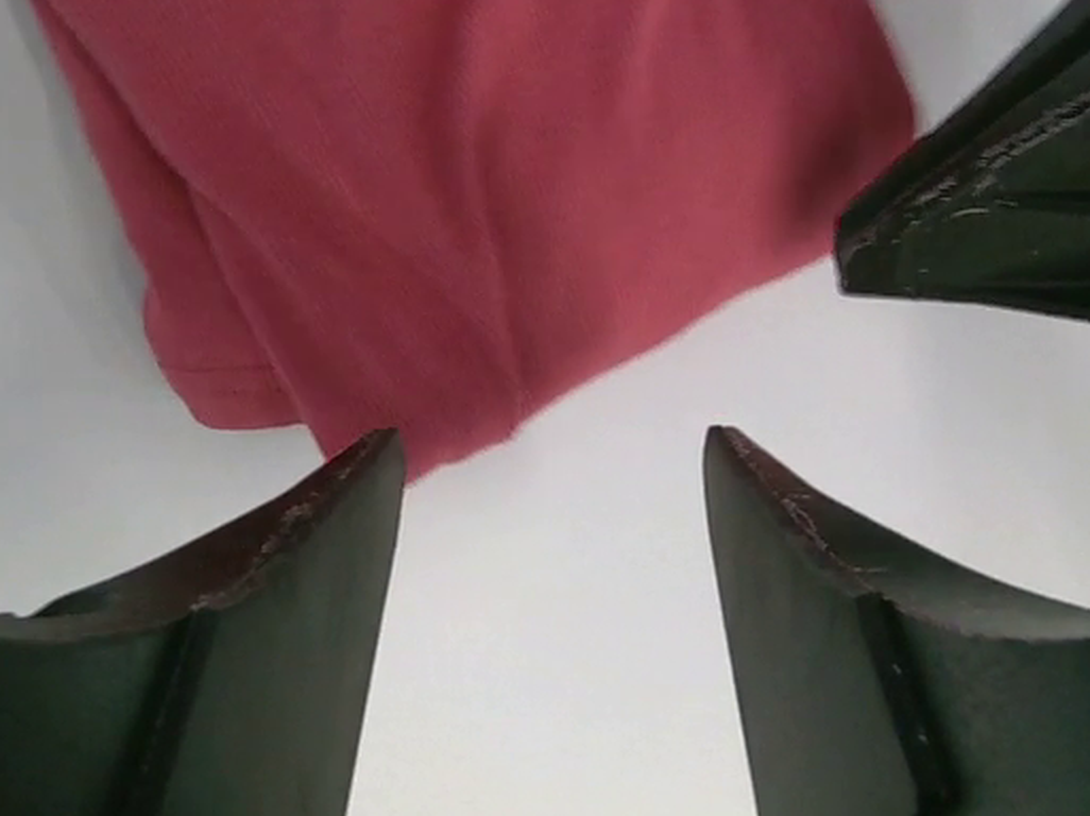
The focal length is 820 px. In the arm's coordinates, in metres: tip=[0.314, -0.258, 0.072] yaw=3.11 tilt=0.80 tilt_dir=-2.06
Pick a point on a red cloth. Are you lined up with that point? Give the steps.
Red cloth: pixel (455, 111)
Going straight down, the gripper lands at: (497, 412)
Gap right in the image ≈ -0.006 m
Gap up in the image ≈ 0.061 m
Image right, in the arm's axes = (cos(yaw), sin(yaw)) = (cos(3.11), sin(3.11)) = (-1.000, 0.032)
Image up, in the arm's axes = (-sin(yaw), cos(yaw)) = (-0.032, -1.000)
Move = gap right · image right + gap up · image up = -0.006 · (-1.000, 0.032) + 0.061 · (-0.032, -1.000) = (0.004, -0.061) m
New position = tip + move = (0.314, -0.258) + (0.004, -0.061) = (0.318, -0.319) m
Distance to move = √(0.004² + (-0.061)²) = 0.061 m
Lined up (within 0.02 m)? 0.061 ≥ 0.02, so no
